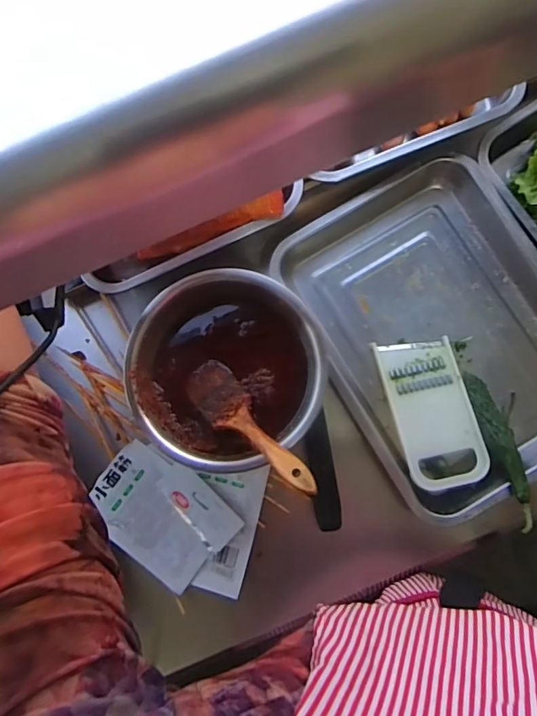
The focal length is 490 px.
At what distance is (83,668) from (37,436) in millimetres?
143

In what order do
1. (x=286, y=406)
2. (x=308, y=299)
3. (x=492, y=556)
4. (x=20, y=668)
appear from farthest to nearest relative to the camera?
(x=492, y=556)
(x=308, y=299)
(x=286, y=406)
(x=20, y=668)

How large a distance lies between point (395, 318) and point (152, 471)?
32.3 centimetres

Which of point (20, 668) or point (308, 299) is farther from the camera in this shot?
point (308, 299)

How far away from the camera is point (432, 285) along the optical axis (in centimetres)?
56.9

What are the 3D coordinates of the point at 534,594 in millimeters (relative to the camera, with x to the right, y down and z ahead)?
(655, 583, 1216)

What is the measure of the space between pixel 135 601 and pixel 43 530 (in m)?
0.41

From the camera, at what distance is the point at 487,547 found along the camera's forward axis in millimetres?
1200

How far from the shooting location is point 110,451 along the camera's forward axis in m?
0.56

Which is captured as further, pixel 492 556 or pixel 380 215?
pixel 492 556

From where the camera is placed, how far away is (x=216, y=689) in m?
0.25

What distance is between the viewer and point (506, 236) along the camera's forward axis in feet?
1.79

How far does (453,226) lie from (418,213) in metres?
0.04

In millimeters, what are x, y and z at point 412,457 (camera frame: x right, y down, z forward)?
(151, 104, 519)

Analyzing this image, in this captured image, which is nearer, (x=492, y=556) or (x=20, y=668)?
(x=20, y=668)

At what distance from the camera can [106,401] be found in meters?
0.58

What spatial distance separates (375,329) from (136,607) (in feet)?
1.44

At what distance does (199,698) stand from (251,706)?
0.088 feet

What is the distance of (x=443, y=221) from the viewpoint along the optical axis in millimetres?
577

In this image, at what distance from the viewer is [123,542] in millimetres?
525

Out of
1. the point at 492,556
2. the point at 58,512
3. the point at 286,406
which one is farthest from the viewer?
the point at 492,556

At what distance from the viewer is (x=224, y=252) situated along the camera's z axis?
61.3 cm

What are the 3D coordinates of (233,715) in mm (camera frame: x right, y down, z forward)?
(-17, 171, 236)
